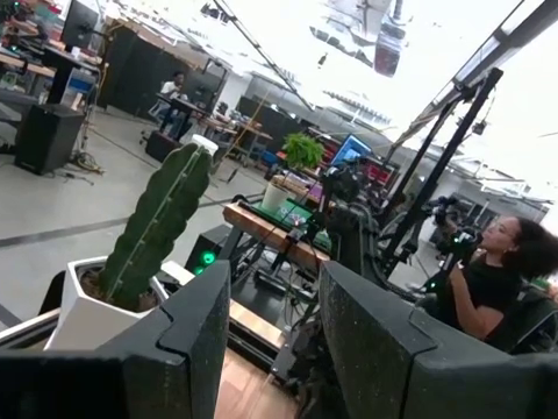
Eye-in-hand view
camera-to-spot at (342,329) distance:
87 mm
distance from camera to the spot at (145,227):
453 mm
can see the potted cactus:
yes
